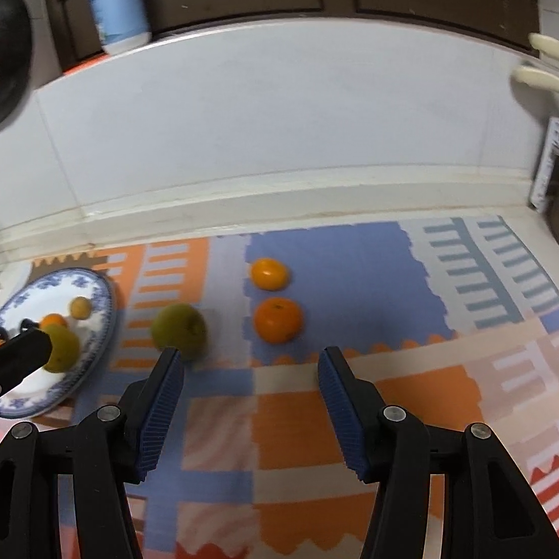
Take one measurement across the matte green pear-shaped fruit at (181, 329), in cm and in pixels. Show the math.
Physical span ≈ 4.8 cm
Opposite edges: (155, 317), (207, 342)
Span in pixels = √((207 − 155)² + (342 − 317)²) = 58 px
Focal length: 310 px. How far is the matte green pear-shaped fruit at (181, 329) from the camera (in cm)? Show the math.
Depth = focal length × physical span ÷ span in pixels = 310 × 4.8 ÷ 58 = 25.7 cm
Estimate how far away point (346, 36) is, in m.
0.254
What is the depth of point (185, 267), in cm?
35.4
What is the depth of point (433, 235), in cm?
33.5
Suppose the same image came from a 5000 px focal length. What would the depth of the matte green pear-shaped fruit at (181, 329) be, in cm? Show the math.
Depth = focal length × physical span ÷ span in pixels = 5000 × 4.8 ÷ 58 = 413.8 cm
